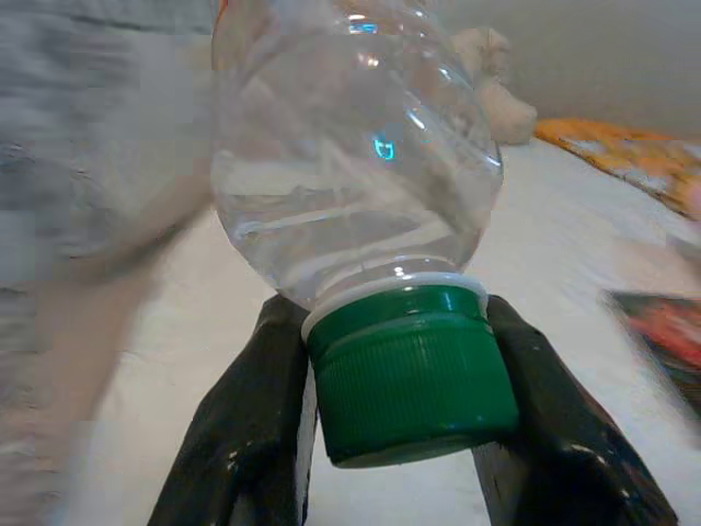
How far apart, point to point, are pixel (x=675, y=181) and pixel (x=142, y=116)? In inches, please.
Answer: 39.1in
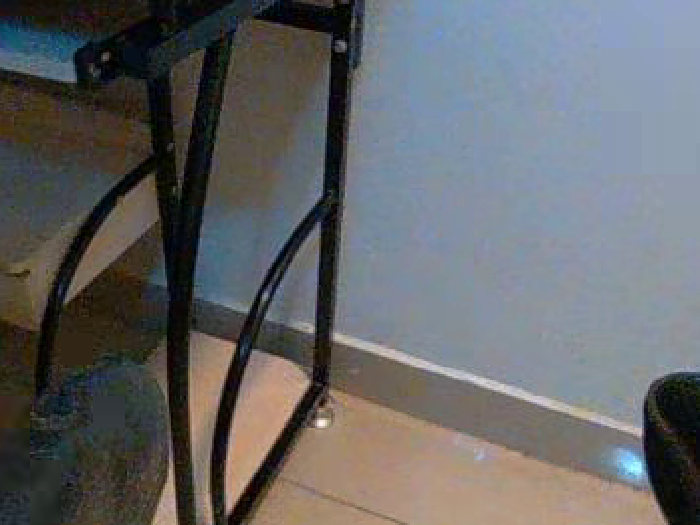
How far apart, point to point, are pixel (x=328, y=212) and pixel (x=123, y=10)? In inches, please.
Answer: 16.2in
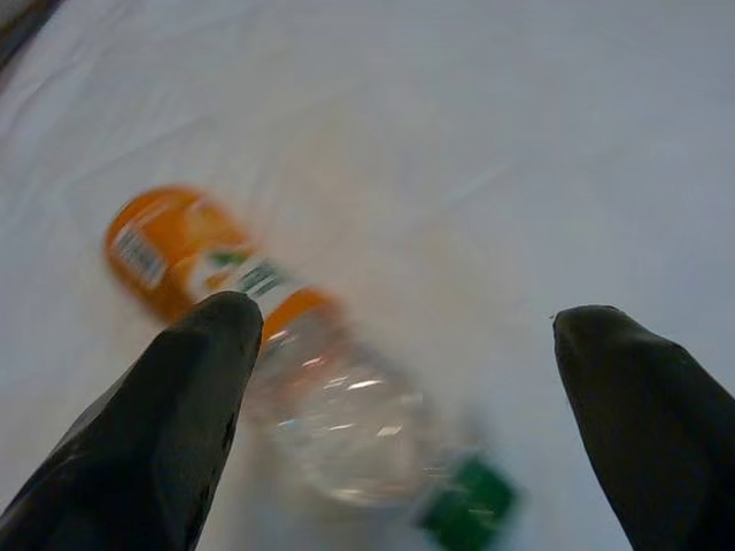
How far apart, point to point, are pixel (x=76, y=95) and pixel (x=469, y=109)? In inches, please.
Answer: 9.0in
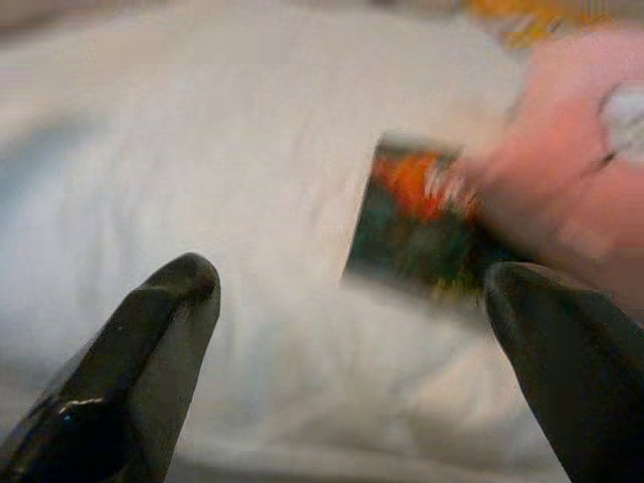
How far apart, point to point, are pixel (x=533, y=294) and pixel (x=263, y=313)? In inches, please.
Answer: 8.1in
